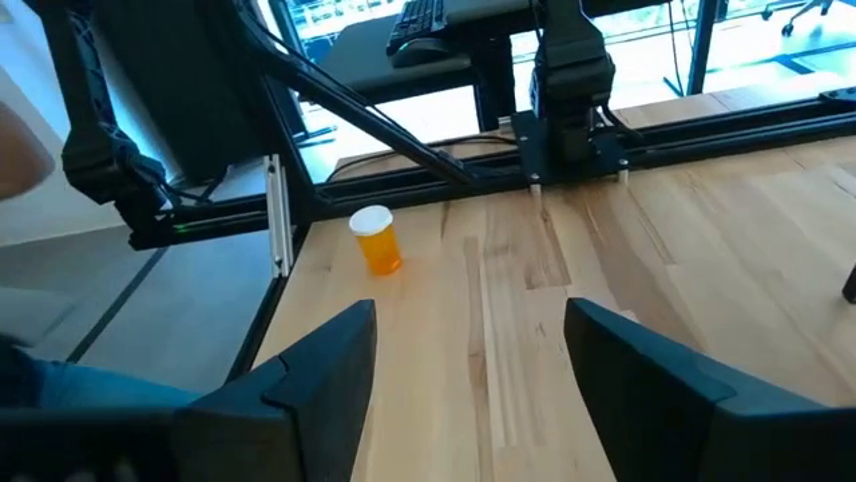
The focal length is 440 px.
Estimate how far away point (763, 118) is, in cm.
54.1
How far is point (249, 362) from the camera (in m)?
0.418
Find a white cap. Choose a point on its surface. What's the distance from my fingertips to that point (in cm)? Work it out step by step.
Where the fingertips would meet: at (478, 315), depth ≈ 10.9 cm
White cap: at (369, 221), depth ≈ 44.9 cm
Forward = object depth - fingertip depth = 44.9 - 10.9 = 34.0 cm
Right of the fingertips ≈ -7.9 cm
Down from the fingertips ≈ -3.9 cm
Straight-line distance = sqrt(forward^2 + right^2 + down^2) = sqrt(34.0^2 + (-7.9)^2 + (-3.9)^2) = 35.1 cm
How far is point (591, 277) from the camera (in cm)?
41.3
